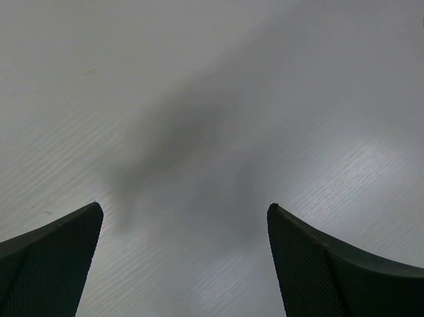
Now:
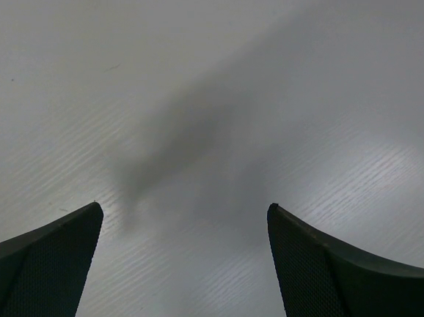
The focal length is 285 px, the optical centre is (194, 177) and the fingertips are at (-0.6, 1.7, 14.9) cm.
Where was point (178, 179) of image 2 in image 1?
[170, 179]
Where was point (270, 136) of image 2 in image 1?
[258, 134]
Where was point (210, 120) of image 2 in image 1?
[199, 121]
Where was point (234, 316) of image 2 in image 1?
[228, 314]
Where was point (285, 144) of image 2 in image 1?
[273, 142]
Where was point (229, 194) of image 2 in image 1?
[221, 192]
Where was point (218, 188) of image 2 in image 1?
[210, 186]
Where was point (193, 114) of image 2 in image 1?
[181, 116]
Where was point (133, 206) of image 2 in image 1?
[126, 206]
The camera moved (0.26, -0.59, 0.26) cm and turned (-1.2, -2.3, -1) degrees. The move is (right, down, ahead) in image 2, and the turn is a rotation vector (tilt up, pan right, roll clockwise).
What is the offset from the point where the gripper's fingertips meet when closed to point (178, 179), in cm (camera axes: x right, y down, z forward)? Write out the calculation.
In image 1: (170, 179)
Lens distortion: small
Without the rotation = (170, 179) rotated by (1.2, 2.3, 1) degrees = (182, 173)
Parallax in y = 173 - 179 = -6 px, too small to triangulate
Estimated depth ~ 23.2 cm
Right of the camera = (x - centre x) * depth / focal length = (178 - 194) * 23.2 / 285 = -1.3 cm
Down from the camera = (y - centre y) * depth / focal length = (179 - 177) * 23.2 / 285 = 0.2 cm
Offset = (right, down, depth) - fingertips = (-1.3, 0.2, 23.2) - (-0.6, 1.7, 14.9) = (-0.7, -1.5, 8.3) cm
Is that point where the fingertips would close? no
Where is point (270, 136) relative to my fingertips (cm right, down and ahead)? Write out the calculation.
In image 1: (258, 134)
Lens distortion: small
Without the rotation = (258, 134) rotated by (1.2, 2.3, 1) degrees = (271, 129)
Parallax in y = 129 - 136 = -7 px, too small to triangulate
Estimated depth ~ 23.6 cm
Right of the camera = (x - centre x) * depth / focal length = (270 - 194) * 23.6 / 285 = 6.3 cm
Down from the camera = (y - centre y) * depth / focal length = (136 - 177) * 23.6 / 285 = -3.4 cm
Offset = (right, down, depth) - fingertips = (6.3, -3.4, 23.6) - (-0.6, 1.7, 14.9) = (6.9, -5.1, 8.7) cm
Is that point where the fingertips would close? no
